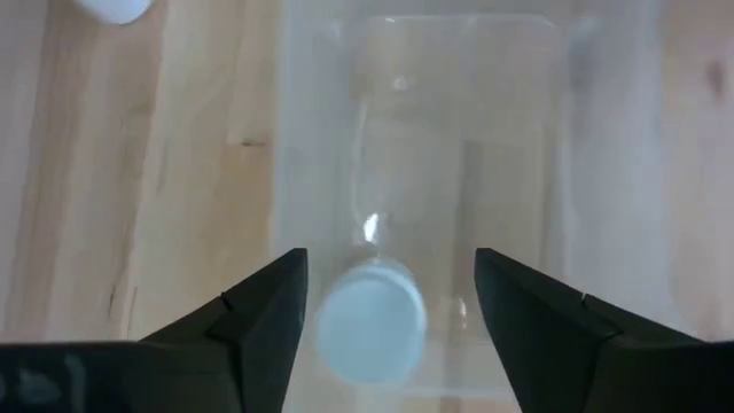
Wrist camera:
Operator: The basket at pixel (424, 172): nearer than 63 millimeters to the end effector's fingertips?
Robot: Nope.
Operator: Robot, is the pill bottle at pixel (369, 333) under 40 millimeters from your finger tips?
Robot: Yep.
